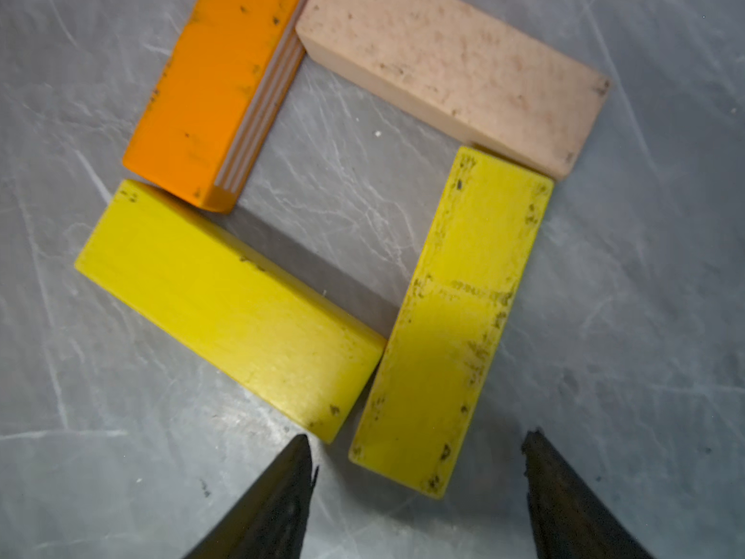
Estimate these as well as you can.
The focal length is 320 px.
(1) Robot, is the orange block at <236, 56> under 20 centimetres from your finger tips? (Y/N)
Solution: Y
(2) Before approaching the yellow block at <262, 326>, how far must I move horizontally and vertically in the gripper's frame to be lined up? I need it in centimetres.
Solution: Left 4.6 centimetres, up 3.3 centimetres
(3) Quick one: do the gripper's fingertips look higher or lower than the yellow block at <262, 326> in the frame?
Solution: Lower
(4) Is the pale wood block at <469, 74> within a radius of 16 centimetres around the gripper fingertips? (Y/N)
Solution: Y
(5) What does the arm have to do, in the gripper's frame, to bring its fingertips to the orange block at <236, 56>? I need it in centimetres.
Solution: Left 5.5 centimetres, up 9.7 centimetres, forward 4.7 centimetres
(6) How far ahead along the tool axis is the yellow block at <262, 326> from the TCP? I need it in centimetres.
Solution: 1.2 centimetres
